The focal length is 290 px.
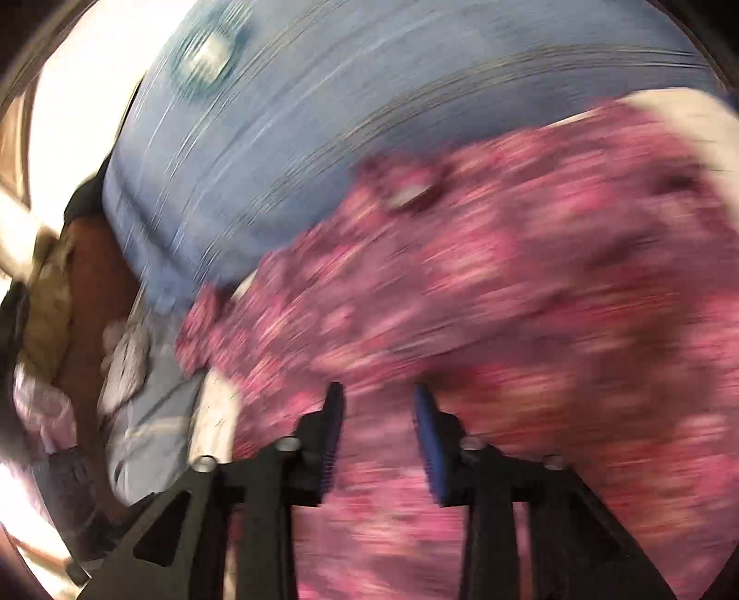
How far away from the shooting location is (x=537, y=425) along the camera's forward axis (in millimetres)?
108

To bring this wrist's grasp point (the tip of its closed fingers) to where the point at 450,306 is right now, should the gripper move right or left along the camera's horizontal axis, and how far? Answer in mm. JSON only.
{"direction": "right", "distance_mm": 44}

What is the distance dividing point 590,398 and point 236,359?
0.37 meters

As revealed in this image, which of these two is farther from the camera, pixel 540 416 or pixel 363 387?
pixel 363 387

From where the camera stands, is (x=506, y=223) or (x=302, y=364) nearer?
(x=506, y=223)

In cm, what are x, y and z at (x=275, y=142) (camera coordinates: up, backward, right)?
(18.8, -25.7, -10.7)

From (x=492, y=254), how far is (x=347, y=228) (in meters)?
0.17

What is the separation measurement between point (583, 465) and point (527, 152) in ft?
0.75

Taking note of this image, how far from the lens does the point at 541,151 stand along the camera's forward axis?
17.0cm

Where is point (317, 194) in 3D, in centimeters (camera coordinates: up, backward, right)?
(13.4, -29.3, -6.2)

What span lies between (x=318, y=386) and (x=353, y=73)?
0.916 ft

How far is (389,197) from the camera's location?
0.24 metres

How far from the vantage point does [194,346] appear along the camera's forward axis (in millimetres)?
421

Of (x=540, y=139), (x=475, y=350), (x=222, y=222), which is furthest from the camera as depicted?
(x=222, y=222)

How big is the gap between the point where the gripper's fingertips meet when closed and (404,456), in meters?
0.05

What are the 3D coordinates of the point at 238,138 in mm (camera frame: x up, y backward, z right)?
(207, -258, -158)

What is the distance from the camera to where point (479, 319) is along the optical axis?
148mm

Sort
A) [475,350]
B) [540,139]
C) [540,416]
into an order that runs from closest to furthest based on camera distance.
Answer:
[540,416] < [475,350] < [540,139]

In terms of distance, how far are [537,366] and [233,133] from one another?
367mm

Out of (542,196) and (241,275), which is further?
(241,275)

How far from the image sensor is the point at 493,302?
0.476ft

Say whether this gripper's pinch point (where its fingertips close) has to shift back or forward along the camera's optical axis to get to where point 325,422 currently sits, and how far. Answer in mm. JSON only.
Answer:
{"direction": "back", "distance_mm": 35}

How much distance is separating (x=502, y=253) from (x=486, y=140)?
0.14 meters

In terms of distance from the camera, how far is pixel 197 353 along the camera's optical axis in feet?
1.36

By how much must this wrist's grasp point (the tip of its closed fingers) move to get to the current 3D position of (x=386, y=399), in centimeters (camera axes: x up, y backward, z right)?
(-1.5, -3.8, 0.7)

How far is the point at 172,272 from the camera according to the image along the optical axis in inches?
17.53

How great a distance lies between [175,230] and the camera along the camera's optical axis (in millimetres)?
383
